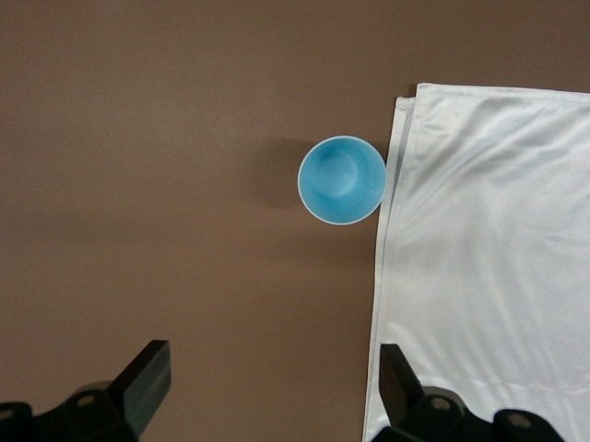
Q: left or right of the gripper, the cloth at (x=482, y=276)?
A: Right, judging by the image.
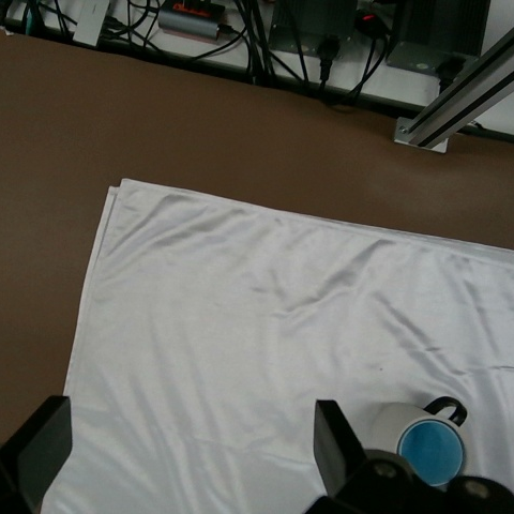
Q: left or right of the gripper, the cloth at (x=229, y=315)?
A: Right, judging by the image.
